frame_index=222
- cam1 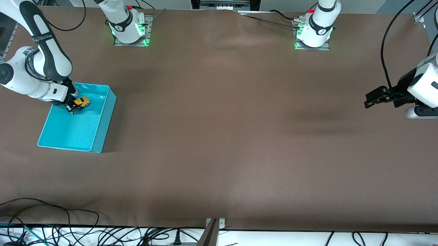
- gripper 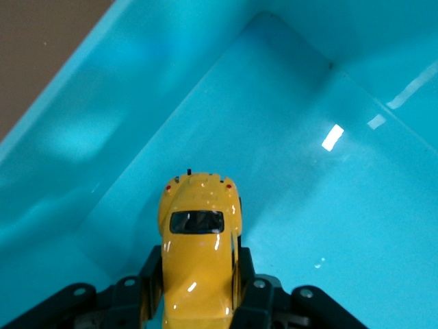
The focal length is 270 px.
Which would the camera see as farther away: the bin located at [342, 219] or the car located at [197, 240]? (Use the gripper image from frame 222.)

the bin

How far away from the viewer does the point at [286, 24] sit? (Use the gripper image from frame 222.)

about 0.182 m

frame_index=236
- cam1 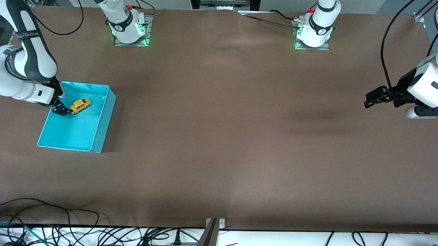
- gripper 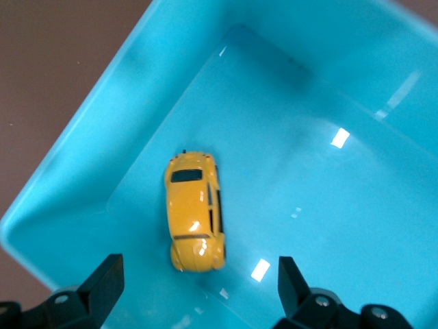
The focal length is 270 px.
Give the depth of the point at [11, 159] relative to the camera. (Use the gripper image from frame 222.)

about 0.093 m

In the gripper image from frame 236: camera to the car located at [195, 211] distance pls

about 0.210 m

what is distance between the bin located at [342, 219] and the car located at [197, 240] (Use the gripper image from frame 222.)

about 0.111 m

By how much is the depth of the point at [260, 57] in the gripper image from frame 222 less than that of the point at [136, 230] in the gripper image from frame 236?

0.065 m

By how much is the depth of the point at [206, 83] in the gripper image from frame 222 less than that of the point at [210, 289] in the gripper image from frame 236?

0.056 m

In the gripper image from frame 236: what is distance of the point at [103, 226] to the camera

about 0.227 m

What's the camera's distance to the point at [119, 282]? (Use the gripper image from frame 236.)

about 0.144 m

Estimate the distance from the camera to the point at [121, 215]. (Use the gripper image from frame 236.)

about 0.251 m

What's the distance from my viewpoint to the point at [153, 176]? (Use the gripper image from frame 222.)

about 0.188 m

